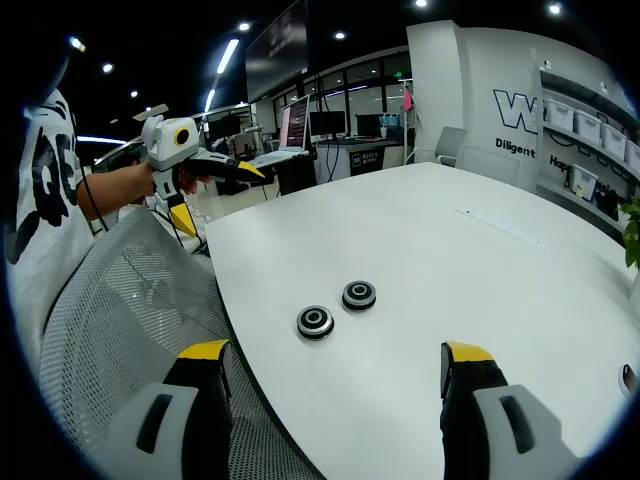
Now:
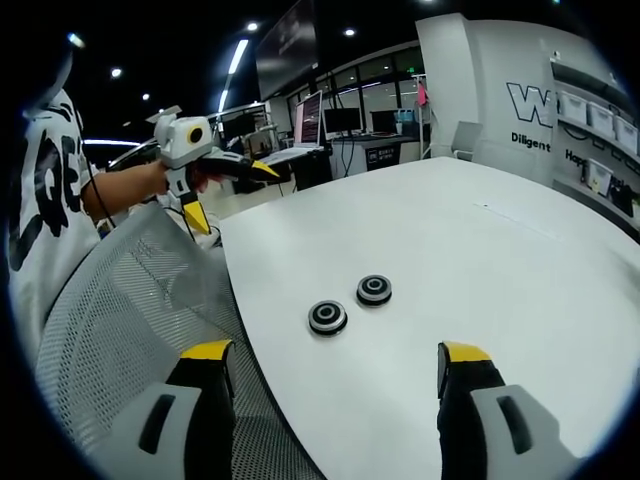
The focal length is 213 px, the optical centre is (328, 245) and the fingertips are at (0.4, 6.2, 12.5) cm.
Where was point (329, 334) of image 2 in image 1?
[317, 338]
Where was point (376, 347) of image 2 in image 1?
[362, 350]
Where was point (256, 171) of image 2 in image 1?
[242, 172]
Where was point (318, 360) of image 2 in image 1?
[307, 363]
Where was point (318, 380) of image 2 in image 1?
[308, 381]
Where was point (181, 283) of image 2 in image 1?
[172, 286]
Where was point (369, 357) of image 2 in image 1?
[356, 359]
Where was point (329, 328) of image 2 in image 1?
[317, 332]
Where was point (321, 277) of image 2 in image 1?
[306, 282]
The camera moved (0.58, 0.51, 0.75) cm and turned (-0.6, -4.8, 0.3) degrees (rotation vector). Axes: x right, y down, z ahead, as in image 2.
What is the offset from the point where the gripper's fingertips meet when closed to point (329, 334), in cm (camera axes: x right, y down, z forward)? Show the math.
Match in image 1: (317, 338)
Lens distortion: small
Corrected for the turn = (317, 338) rotated by (0.6, 4.8, -0.3) degrees = (335, 335)
Shift in x = 335 - 329 = 6 px, too small to triangulate
Estimated depth: about 21.6 cm
Right of the camera: about 0.2 cm
Down from the camera: about 9.6 cm
Offset = (right, down, depth) - fingertips = (0.2, 9.6, 21.6) - (0.4, 6.2, 12.5) = (-0.2, 3.4, 9.1) cm
Would the fingertips close on that exact spot? no
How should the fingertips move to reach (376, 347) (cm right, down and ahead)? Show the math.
Match in image 1: (362, 350)
Lens distortion: small
Corrected for the turn = (362, 350) rotated by (0.6, 4.8, -0.3) degrees = (381, 349)
Shift in x = 381 - 376 = 5 px, too small to triangulate
Estimated depth: about 19.8 cm
Right of the camera: about 5.0 cm
Down from the camera: about 10.5 cm
Offset = (right, down, depth) - fingertips = (5.0, 10.5, 19.8) - (0.4, 6.2, 12.5) = (4.6, 4.3, 7.3) cm
Would the fingertips close on that exact spot? no
